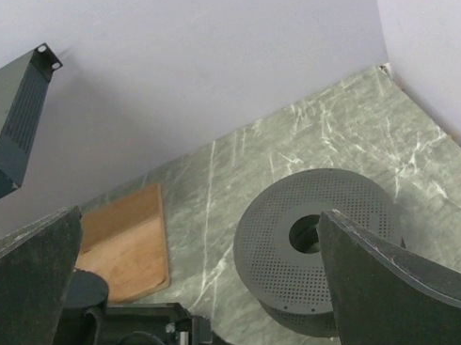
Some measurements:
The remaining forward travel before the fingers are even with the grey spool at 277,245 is 16 centimeters.
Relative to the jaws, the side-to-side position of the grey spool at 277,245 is 8 centimeters right.
